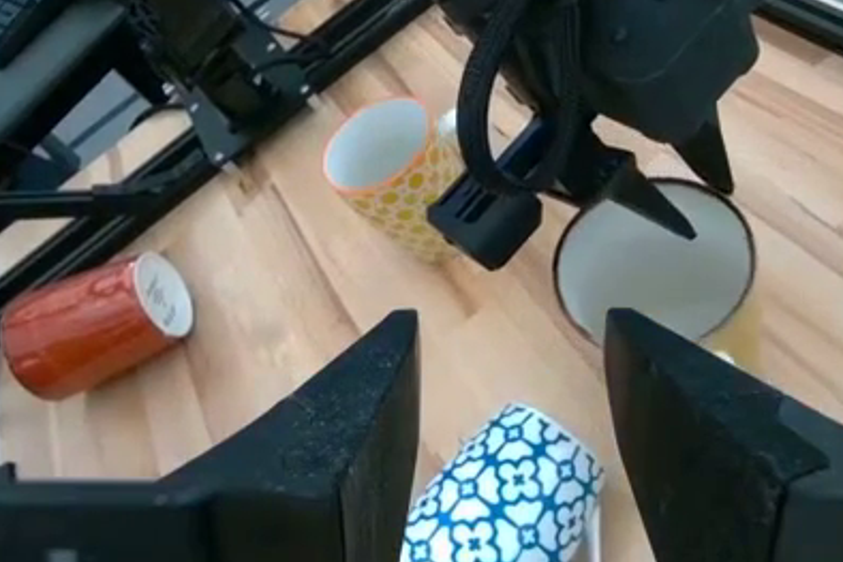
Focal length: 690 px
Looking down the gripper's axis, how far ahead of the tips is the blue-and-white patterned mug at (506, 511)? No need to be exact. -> 6 in
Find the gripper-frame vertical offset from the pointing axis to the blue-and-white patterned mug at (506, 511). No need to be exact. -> 7 in down
